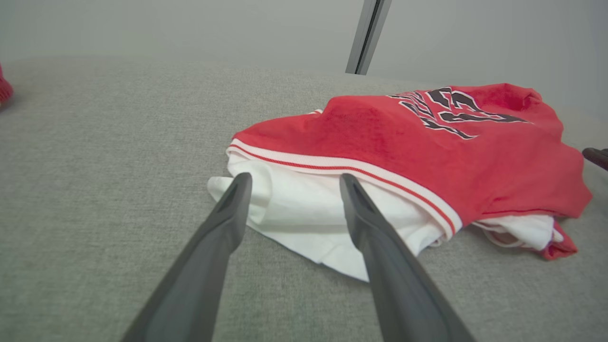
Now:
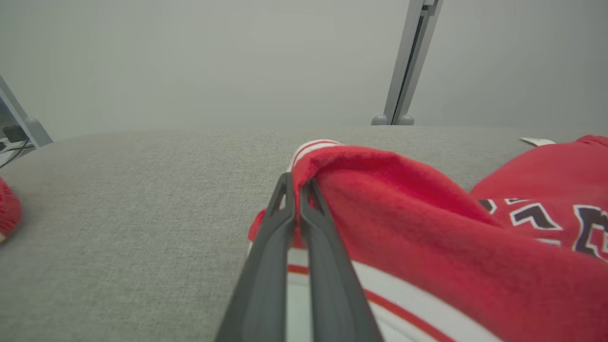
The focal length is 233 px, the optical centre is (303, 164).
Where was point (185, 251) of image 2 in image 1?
[164, 117]
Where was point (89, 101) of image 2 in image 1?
[50, 34]
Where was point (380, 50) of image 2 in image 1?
[345, 7]
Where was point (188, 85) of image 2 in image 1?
[157, 24]
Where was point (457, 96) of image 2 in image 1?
[411, 60]
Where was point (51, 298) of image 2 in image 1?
[51, 139]
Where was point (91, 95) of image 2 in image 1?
[53, 28]
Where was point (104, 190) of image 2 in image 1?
[87, 83]
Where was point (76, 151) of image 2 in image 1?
[52, 60]
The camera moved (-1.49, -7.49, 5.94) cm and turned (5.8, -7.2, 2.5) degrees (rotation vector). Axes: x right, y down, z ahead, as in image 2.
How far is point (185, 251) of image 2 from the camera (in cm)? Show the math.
Match in image 1: (164, 117)
Lens distortion: small
Corrected for the turn = (164, 117) rotated by (-5.8, 7.2, -2.5) degrees = (201, 148)
Disparity in y = 148 - 251 = -103 px
Pixels from centre = 148 - 164 = -16 px
Depth = (focal length * move down - pixels from centre * move ahead) / disparity = (233 * (-7.49) - (-16) * 5.94) / (-103) = (-1745.17 - (-95.04)) / (-103) = -1650.13 / (-103) = 16.0 cm
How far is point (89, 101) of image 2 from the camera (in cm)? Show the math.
Match in image 1: (50, 34)
Lens distortion: too large to triangulate
Estimated depth ~ 58.2 cm
